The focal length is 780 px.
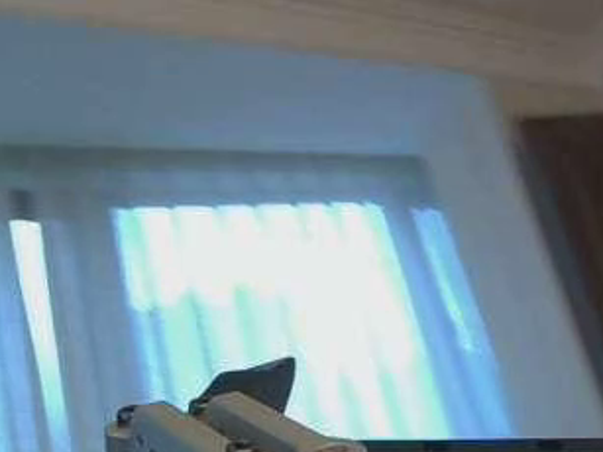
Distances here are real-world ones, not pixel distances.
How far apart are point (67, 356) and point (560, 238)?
5.064 feet

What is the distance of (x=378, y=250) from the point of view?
3216mm

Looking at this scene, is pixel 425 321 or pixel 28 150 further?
pixel 425 321

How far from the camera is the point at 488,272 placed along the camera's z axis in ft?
8.555

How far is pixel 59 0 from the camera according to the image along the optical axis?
1.888 m

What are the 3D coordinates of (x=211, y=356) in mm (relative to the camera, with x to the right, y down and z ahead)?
(-294, 435, 2706)

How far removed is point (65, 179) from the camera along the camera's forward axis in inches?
107.22

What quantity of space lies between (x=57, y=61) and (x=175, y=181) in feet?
3.031

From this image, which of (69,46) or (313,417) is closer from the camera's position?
(69,46)

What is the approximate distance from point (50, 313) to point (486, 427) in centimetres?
167.3

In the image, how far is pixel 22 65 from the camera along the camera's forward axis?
2032 millimetres

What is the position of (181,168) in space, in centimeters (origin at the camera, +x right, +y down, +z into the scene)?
(-43.0, -21.7, 294.5)

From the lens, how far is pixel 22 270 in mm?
2543

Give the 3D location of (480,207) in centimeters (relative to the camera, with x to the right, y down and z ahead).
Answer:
(61.6, -6.6, 262.5)

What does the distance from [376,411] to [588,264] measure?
1.026m

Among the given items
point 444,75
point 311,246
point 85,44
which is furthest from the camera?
point 311,246

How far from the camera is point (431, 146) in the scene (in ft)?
9.262

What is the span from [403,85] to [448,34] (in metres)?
0.244

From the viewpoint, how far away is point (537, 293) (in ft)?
7.968

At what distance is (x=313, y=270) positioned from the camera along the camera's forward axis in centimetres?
302.6

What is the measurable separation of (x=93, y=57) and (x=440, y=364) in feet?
5.987

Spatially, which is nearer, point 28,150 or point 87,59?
point 87,59

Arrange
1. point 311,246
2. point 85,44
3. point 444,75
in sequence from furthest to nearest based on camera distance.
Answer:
point 311,246, point 444,75, point 85,44
